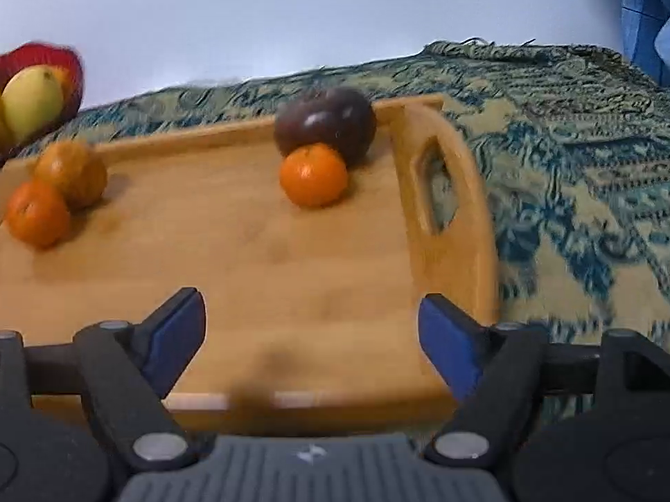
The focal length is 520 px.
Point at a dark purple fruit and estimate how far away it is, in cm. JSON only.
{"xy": [337, 118], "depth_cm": 30.9}
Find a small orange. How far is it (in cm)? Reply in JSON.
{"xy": [313, 172], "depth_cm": 28.2}
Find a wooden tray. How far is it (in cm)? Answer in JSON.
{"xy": [313, 296], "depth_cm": 22.7}
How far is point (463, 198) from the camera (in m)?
0.224
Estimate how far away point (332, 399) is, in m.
0.155
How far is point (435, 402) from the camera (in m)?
0.153
